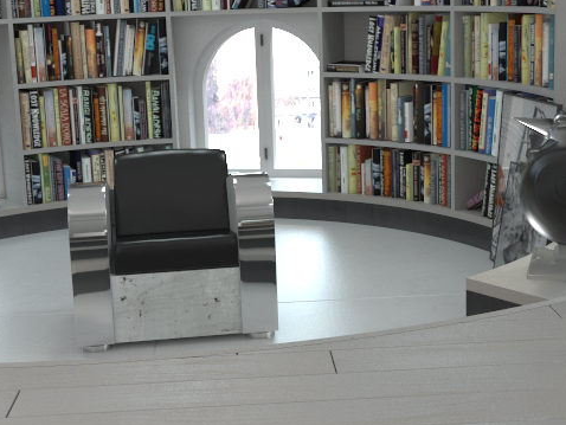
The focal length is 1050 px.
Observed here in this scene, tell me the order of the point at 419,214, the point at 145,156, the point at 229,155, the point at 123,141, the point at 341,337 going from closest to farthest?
1. the point at 341,337
2. the point at 145,156
3. the point at 419,214
4. the point at 123,141
5. the point at 229,155

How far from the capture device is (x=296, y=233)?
20.0 ft

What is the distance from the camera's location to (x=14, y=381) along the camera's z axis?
6.82 feet

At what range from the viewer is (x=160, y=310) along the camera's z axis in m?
4.25

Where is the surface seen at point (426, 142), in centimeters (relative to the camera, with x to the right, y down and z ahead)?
(81, -39, 587)

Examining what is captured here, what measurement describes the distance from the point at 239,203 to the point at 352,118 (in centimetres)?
210

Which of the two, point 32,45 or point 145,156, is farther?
point 32,45

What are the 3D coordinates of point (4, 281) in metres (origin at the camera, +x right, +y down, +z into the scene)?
(-1.41, 0.35, 5.32)

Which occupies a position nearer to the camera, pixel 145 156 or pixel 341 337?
pixel 341 337

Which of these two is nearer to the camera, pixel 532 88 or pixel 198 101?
pixel 532 88

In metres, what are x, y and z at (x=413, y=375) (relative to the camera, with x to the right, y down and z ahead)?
(0.25, 0.32, 2.04)

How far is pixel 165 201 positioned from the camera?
182 inches

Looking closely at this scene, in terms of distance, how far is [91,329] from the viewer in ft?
13.8

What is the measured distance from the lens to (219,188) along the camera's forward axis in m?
4.65

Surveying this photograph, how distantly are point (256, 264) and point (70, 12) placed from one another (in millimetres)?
2711

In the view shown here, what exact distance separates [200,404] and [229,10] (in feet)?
15.1

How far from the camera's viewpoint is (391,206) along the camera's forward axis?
240 inches

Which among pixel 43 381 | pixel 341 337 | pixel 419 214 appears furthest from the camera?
pixel 419 214

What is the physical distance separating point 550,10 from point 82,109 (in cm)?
293

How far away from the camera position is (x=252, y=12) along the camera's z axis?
20.5 feet

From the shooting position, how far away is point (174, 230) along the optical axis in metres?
4.60

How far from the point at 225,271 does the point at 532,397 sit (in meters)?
2.43

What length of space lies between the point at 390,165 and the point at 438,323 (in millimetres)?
3829
